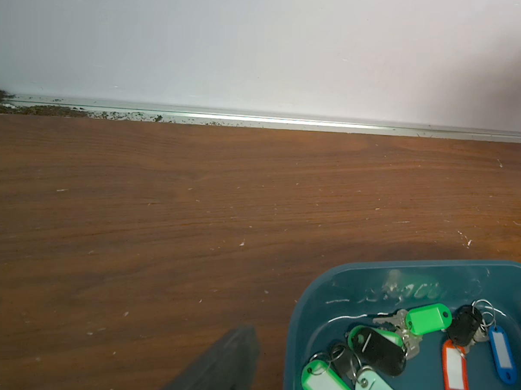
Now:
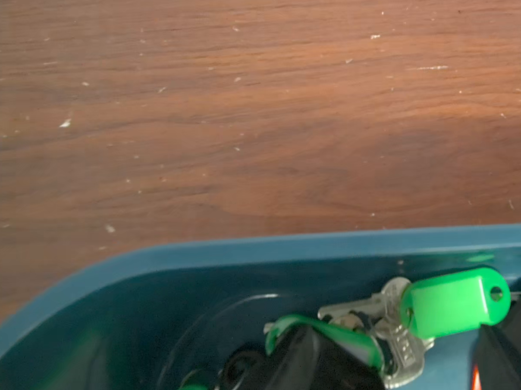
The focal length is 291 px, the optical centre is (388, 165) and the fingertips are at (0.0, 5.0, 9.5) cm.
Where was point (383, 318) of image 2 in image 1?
[399, 327]
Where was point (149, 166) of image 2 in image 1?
[282, 263]
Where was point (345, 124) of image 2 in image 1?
[369, 245]
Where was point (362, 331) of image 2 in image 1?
[392, 332]
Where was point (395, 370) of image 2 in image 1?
[407, 351]
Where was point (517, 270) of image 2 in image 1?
[452, 304]
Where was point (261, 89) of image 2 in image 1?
[330, 230]
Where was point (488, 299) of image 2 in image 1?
[442, 316]
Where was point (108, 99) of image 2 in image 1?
[261, 233]
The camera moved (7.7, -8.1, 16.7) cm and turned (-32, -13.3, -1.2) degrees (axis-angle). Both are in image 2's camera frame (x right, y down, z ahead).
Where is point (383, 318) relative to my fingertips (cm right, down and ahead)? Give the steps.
Same point in image 1: (399, 327)
Lens distortion: small
Without the rotation = (399, 327) rotated by (32, 13.3, 1.2) degrees = (463, 153)
Disparity in y = 153 − 318 = -165 px
Pixels from centre = 153 − 165 = -12 px
Depth = (focal length × move down − pixels from centre × move ahead) ÷ disparity = (291 × (-8.1) − (-12) × 16.7) ÷ (-165) = (-2357.1 − (-200.4)) ÷ (-165) = -2156.7 ÷ (-165) = 13.1 cm
Right of the camera ≈ -0.3 cm
Down from the camera ≈ 6.4 cm
Offset = (right, down, depth) − fingertips = (-0.3, 6.4, 13.1) − (0.0, 5.0, 9.5) = (-0.3, 1.4, 3.6) cm
Is that point where the fingertips would close? no
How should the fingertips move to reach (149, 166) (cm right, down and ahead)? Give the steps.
Same point in image 1: (282, 263)
Lens distortion: small
Without the rotation = (282, 263) rotated by (32, 13.3, 1.2) degrees = (357, 93)
Disparity in x = 357 − 149 = 208 px
Pixels from centre = 357 − 388 = -31 px
Depth = (focal length × move right − pixels from centre × move ahead) ÷ disparity = (291 × 7.7 − (-31) × 16.7) ÷ 208 = (2240.7 − (-517.7)) ÷ 208 = 2758.4 ÷ 208 = 13.3 cm
Right of the camera = (x − centre x) × depth ÷ focal length = (149 − 388) × 13.3 ÷ 291 = -10.9 cm
Down from the camera = (y − centre y) × depth ÷ focal length = (166 − 165) × 13.3 ÷ 291 = 0.0 cm
Offset = (right, down, depth) − fingertips = (-10.9, 0.0, 13.3) − (0.0, 5.0, 9.5) = (-10.9, -5.0, 3.8) cm
Is that point where the fingertips would close? no
